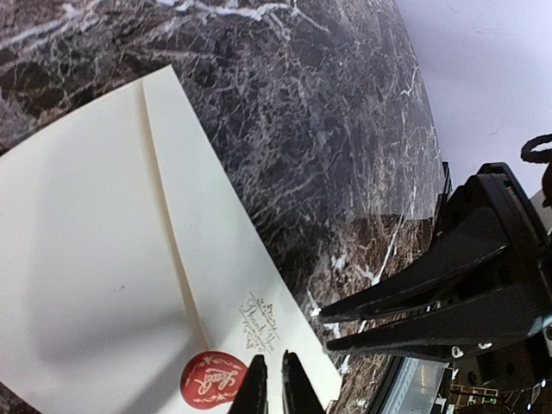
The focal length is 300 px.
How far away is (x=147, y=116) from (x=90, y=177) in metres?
0.03

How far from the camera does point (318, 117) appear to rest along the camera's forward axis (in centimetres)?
17.6

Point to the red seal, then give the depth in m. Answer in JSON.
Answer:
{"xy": [211, 379], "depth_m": 0.100}

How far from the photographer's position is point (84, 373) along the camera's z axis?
0.07 meters

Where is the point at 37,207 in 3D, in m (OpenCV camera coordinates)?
(-0.065, 0.000, 0.066)

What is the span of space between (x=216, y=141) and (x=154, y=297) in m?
0.07

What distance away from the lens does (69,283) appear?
0.07 metres

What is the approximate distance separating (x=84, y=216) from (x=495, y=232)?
0.14 metres

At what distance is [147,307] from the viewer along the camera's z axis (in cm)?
9.0

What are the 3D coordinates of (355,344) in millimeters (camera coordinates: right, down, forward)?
(30, 47, 92)

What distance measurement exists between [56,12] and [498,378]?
0.759 feet

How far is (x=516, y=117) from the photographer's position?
17.15 inches

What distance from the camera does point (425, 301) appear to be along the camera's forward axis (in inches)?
3.81

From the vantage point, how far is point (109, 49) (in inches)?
3.23

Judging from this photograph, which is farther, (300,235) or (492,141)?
(492,141)

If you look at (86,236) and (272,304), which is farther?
(272,304)

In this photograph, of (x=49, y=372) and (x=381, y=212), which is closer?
(x=49, y=372)

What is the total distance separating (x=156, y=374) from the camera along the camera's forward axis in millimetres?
89
